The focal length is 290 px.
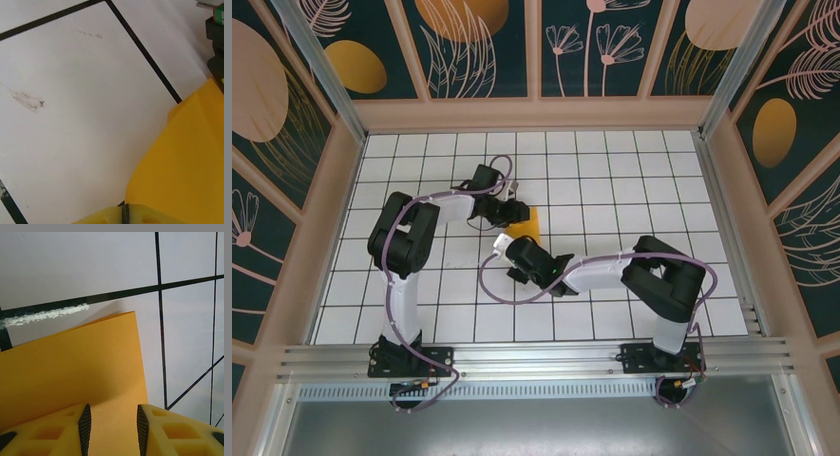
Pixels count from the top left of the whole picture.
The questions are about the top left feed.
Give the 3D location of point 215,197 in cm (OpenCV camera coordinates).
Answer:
(5.3, 4.3, 14.5)

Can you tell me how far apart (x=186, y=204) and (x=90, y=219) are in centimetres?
7.5

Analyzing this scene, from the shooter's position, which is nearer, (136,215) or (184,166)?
(136,215)

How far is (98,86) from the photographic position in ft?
0.49

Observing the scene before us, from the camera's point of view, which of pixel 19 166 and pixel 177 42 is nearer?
pixel 19 166

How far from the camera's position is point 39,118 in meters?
0.13

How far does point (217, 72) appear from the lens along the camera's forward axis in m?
0.15

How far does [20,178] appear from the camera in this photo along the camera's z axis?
0.12 meters

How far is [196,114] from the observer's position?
0.16 metres

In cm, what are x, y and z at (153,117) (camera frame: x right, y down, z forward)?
(2.2, 0.3, 15.3)

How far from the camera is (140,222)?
78mm

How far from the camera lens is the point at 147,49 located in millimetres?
166

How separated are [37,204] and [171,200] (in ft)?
0.20

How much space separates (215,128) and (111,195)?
0.07 m

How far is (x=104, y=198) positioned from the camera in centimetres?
13.1

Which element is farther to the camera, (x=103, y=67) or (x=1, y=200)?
(x=103, y=67)

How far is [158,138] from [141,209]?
6.7cm
